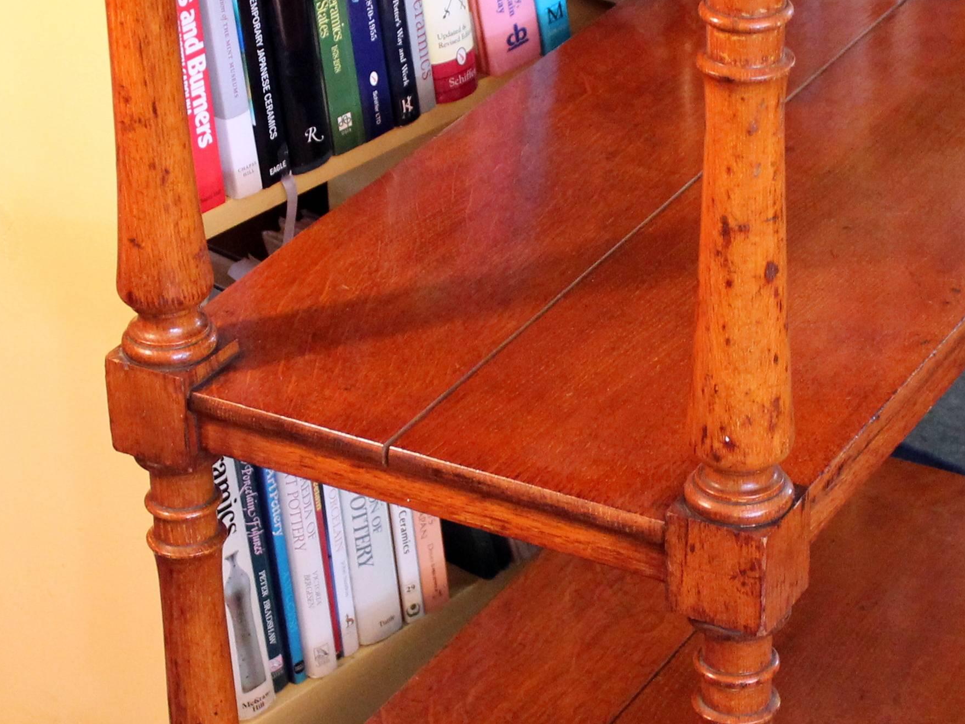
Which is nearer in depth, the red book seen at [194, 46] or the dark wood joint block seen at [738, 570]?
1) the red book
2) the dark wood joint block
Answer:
2) the dark wood joint block
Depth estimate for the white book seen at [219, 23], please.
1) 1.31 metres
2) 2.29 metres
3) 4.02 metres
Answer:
2) 2.29 metres
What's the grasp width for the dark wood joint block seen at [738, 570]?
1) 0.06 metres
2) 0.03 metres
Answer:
1) 0.06 metres
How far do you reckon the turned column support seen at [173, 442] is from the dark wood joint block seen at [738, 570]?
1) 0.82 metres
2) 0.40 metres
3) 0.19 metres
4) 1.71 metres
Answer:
2) 0.40 metres
